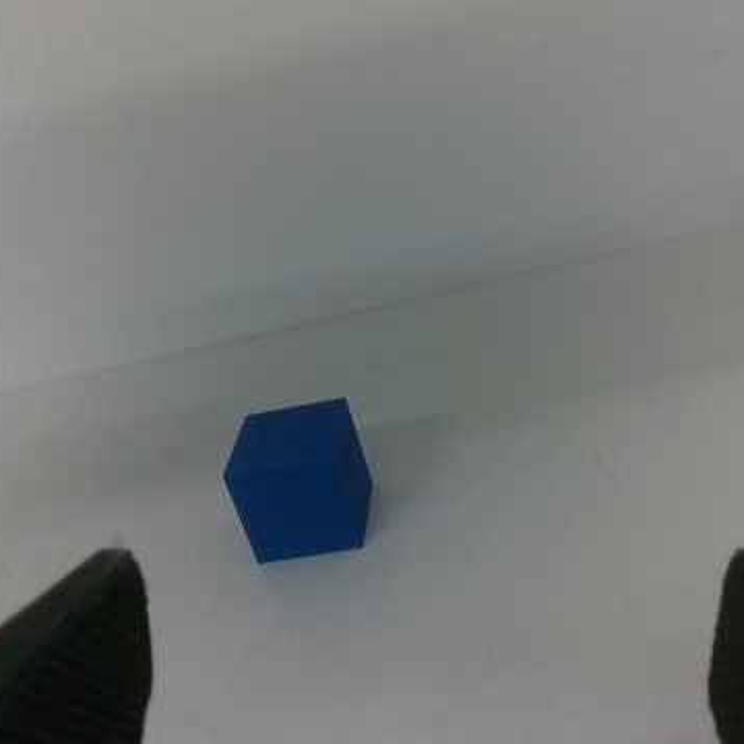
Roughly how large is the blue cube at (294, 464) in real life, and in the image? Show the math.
Real size ~ 6.7 cm
Endpoints: (284, 410), (311, 554)
Size in the image = sqrt((311 - 284)**2 + (554 - 410)**2) = 147 px
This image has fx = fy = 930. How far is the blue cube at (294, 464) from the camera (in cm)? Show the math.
Distance from the camera = focal length * real size / size in the image = 930 * 6.7 / 147 = 42.4 cm
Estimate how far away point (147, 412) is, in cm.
59.4
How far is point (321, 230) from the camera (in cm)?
63.2
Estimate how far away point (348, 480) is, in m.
0.410
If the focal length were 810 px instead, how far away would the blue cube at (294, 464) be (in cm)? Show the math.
Distance from the camera = focal length * real size / size in the image = 810 * 6.7 / 147 = 36.9 cm
